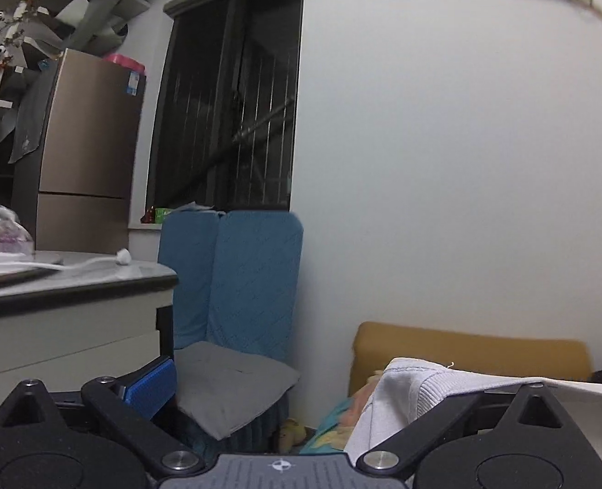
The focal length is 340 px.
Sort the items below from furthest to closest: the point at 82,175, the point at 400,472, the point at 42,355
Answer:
the point at 82,175
the point at 42,355
the point at 400,472

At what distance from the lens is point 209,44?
157.8 centimetres

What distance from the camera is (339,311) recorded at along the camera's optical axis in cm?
120.2

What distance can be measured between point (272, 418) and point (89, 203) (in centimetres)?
129.7

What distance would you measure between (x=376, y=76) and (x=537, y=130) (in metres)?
0.616

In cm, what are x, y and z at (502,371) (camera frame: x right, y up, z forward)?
(60.4, -35.6, 83.4)

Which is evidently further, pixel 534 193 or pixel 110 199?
pixel 110 199

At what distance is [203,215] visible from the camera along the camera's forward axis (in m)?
1.324

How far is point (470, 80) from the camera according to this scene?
1.009 meters

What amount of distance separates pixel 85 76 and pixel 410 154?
1.533 m

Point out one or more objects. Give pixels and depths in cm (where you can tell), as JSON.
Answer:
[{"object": "grey seat cushion", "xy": [231, 384], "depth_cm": 87.0}, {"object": "knotted clear plastic bag", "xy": [5, 233]}, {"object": "bronze metal fridge", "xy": [88, 151], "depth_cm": 139.9}, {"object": "white knit shirt", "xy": [416, 399]}, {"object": "grey-topped worktop", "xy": [48, 293], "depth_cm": 41.3}, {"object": "white cable", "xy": [86, 263]}]

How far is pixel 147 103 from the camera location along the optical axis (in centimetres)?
166.5

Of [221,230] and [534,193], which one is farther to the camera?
[221,230]

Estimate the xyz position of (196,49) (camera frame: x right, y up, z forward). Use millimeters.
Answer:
(-557, 1096, 1613)

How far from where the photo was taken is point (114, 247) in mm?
1595

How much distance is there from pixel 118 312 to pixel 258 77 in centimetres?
128.9

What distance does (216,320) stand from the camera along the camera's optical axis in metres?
1.189

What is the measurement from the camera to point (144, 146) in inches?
66.22
